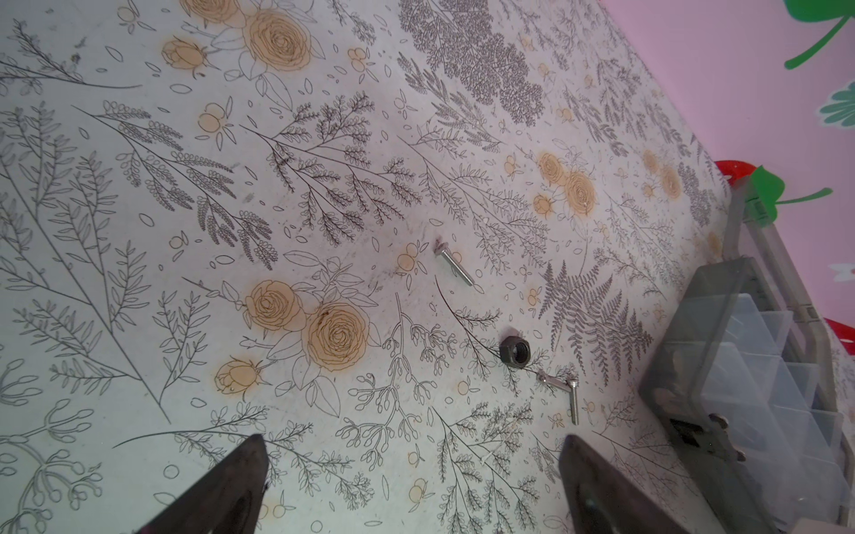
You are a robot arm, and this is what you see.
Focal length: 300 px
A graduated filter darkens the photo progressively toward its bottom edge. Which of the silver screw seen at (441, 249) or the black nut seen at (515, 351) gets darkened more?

The black nut

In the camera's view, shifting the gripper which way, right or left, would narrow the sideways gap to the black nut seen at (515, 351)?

Right

